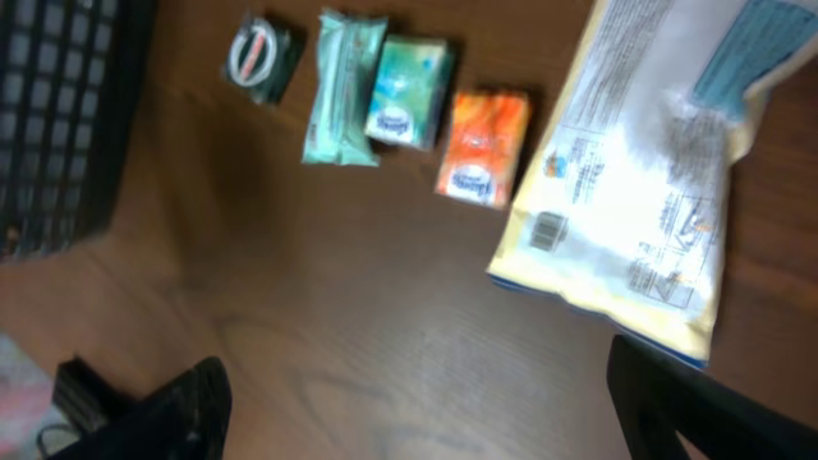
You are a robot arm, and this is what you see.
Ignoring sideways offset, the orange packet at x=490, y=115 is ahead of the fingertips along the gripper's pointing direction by 21.3 cm.
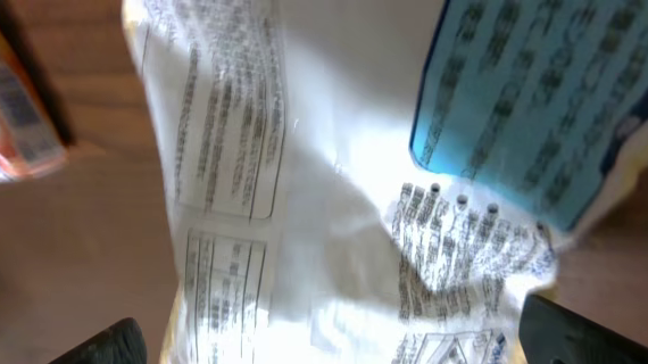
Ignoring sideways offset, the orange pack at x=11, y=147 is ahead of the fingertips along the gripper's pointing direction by 7.8 cm.
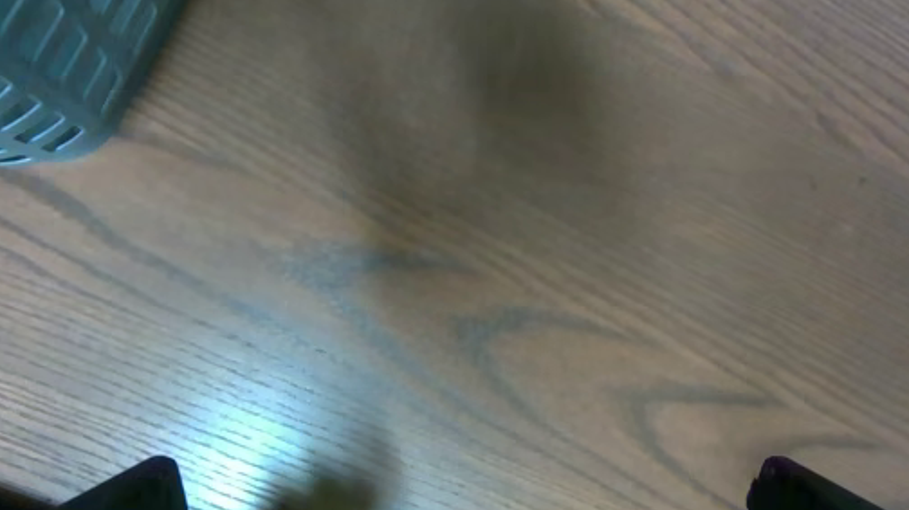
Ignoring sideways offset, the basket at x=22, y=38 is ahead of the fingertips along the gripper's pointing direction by 13.9 cm.
